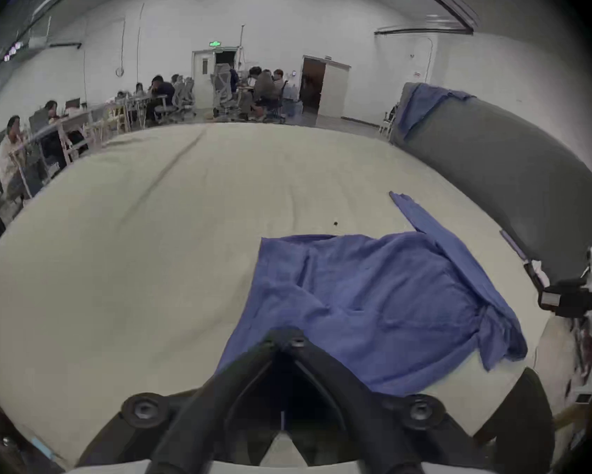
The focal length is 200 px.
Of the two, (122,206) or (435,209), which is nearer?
(122,206)

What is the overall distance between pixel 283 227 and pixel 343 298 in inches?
5.95

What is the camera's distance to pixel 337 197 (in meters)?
0.418

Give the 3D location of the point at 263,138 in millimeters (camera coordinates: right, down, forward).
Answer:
(-124, -389, 717)

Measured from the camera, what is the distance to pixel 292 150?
24.87 inches

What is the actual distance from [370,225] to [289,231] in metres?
0.153

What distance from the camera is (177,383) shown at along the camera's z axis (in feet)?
0.445

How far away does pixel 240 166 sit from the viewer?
19.33 inches

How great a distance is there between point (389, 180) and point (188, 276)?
0.568 metres

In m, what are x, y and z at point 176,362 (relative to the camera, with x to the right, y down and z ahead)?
(-0.120, 0.129, 0.152)

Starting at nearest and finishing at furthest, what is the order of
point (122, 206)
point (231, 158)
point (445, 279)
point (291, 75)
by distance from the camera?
point (445, 279) → point (122, 206) → point (231, 158) → point (291, 75)

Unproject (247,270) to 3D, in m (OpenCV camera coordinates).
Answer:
(-0.063, 0.044, 0.252)

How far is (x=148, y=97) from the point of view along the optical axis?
2827mm

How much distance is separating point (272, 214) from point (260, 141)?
46.3 cm

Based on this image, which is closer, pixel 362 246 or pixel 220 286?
pixel 220 286

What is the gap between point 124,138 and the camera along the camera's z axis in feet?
2.530

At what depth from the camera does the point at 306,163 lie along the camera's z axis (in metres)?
0.545

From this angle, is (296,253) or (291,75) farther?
(291,75)

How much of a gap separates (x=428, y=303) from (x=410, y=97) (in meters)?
1.343

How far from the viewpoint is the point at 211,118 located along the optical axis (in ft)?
11.866

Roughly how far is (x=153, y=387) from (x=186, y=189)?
381 millimetres

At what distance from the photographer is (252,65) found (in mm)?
4586

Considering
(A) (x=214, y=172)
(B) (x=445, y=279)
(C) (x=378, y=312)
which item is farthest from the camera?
(A) (x=214, y=172)
